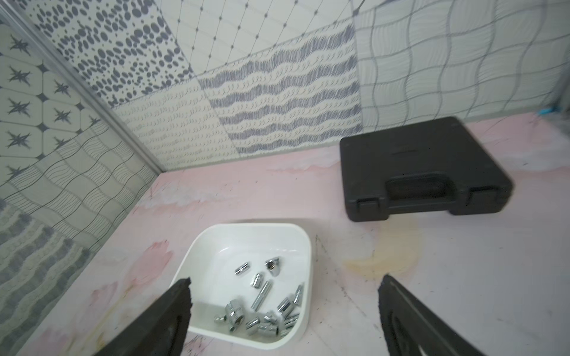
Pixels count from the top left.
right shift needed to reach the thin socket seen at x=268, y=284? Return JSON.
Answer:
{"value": false}
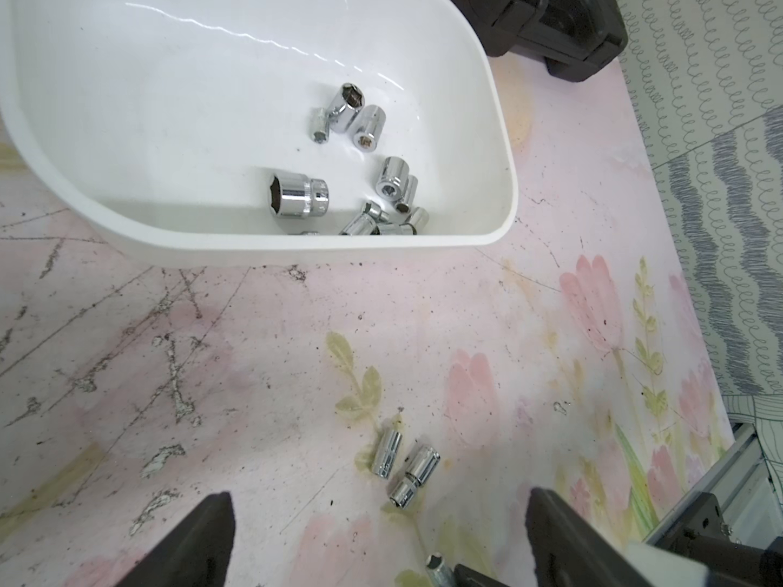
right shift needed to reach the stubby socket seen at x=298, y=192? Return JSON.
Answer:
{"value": false}
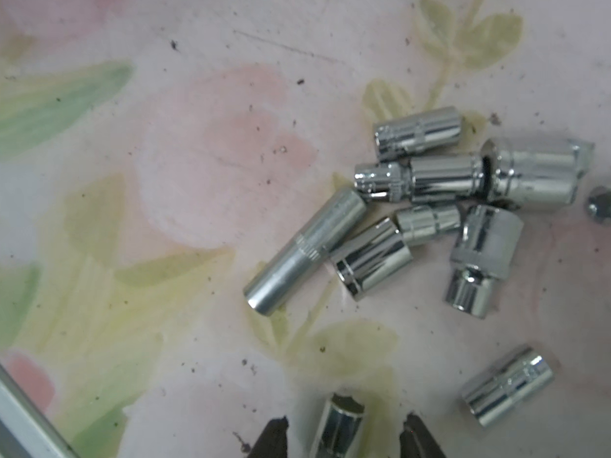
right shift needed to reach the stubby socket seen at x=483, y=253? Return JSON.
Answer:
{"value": true}
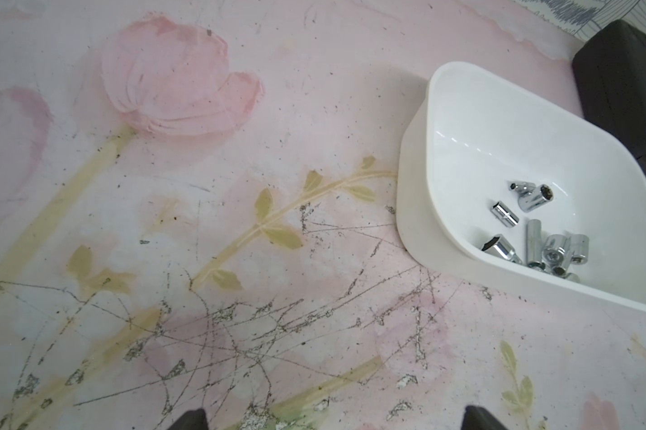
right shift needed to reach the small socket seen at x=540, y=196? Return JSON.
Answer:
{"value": true}
